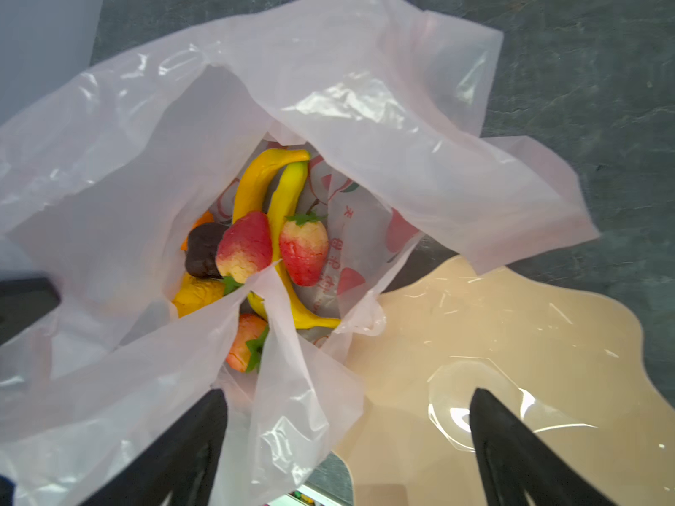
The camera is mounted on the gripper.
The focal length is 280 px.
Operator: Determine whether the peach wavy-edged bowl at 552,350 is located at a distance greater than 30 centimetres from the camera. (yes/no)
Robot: No.
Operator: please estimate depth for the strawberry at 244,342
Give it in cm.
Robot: 29 centimetres.
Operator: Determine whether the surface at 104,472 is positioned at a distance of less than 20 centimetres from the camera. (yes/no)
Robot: Yes.
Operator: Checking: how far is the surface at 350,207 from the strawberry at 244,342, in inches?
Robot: 7 inches.
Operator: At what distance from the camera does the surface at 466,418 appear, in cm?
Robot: 26 centimetres.
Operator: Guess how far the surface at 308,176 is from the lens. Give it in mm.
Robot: 336 millimetres.
